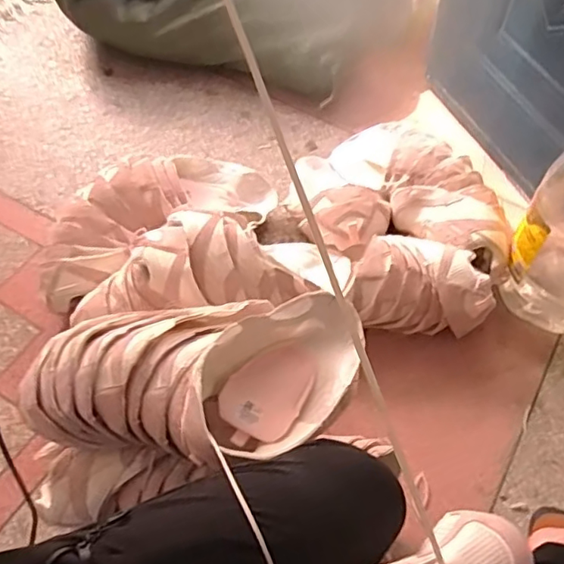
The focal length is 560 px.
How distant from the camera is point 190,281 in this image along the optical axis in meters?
0.811

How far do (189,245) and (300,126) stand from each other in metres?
0.522

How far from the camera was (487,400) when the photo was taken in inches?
35.51

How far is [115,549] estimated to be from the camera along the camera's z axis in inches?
15.29

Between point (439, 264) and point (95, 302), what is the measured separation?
0.535 meters

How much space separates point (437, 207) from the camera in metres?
0.965

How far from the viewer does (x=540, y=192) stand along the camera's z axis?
857 mm

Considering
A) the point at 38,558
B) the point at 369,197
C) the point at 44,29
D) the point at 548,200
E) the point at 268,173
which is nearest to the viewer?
the point at 38,558

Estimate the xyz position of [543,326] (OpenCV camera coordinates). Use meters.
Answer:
(0.463, 0.078, 0.949)

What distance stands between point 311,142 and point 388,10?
1.120 feet

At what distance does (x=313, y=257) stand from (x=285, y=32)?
0.533 metres

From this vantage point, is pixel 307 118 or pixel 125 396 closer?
pixel 125 396

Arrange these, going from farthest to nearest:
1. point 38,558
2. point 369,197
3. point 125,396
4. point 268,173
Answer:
1. point 268,173
2. point 369,197
3. point 125,396
4. point 38,558

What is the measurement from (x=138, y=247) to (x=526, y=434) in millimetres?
669

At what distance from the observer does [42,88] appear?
1.283 m

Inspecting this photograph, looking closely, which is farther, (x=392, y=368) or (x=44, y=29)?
(x=44, y=29)

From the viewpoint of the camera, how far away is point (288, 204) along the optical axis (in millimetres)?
1083

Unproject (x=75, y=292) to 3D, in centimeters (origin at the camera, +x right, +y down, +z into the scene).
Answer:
(-31.8, 1.9, 90.0)

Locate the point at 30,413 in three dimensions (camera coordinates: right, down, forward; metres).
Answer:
(-0.293, 0.156, 0.672)

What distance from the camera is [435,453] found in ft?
2.793

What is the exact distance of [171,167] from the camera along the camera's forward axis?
38.37 inches

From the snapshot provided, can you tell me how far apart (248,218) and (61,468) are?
0.499 meters

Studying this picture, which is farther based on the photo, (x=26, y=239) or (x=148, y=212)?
(x=26, y=239)
